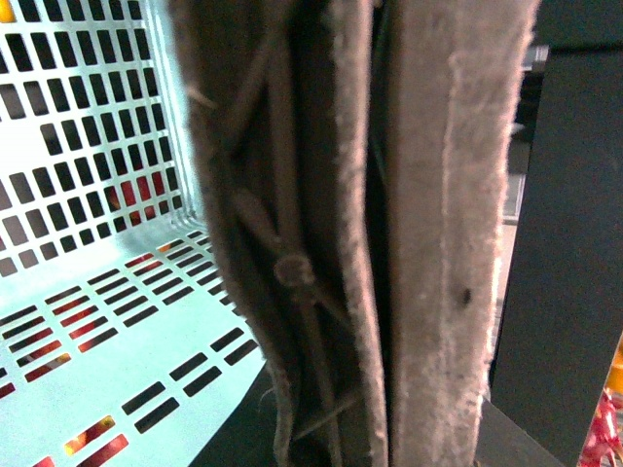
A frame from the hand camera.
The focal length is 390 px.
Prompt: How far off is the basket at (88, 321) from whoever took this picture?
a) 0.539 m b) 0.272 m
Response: b) 0.272 m

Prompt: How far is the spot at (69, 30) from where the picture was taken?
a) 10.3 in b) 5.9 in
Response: a) 10.3 in

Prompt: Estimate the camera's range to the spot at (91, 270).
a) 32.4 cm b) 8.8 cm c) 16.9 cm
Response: a) 32.4 cm

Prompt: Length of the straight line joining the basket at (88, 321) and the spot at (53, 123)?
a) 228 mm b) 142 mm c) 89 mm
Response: b) 142 mm

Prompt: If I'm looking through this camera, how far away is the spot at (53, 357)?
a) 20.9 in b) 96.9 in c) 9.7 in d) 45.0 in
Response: c) 9.7 in

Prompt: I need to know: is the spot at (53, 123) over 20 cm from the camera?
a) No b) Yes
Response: b) Yes

